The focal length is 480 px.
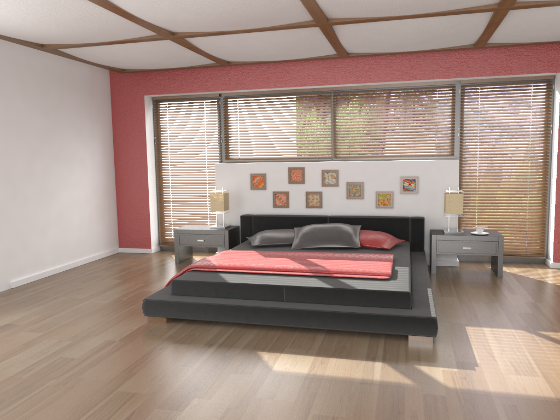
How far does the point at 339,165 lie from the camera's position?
18.7ft

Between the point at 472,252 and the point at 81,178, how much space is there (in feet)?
15.0

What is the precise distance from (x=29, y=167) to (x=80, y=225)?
41.1 inches

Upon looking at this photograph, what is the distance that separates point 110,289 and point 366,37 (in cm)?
343

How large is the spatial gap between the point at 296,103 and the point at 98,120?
8.37ft

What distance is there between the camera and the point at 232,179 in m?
6.07

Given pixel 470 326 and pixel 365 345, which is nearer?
pixel 365 345

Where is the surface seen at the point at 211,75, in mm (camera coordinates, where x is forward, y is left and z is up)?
(6095, 863, 1687)

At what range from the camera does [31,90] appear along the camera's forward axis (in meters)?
5.12

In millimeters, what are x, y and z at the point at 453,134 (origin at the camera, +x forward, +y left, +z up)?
(5606, -2001, 875)

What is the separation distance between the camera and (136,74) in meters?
6.35

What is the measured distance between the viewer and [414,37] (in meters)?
4.40

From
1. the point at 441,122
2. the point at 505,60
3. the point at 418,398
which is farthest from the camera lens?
the point at 441,122

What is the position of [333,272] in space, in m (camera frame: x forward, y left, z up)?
(3.87, -0.43, -0.50)

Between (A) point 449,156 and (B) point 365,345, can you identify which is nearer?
(B) point 365,345

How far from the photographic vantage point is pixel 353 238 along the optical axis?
501 centimetres

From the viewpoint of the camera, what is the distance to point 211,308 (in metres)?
3.62

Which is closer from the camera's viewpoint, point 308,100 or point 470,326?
point 470,326

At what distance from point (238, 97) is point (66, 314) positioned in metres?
3.43

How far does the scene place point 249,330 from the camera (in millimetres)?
3574

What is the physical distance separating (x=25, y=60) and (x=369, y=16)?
3552 mm

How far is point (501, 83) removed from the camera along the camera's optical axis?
17.8 feet

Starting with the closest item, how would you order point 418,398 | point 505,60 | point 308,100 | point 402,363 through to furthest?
point 418,398 < point 402,363 < point 505,60 < point 308,100
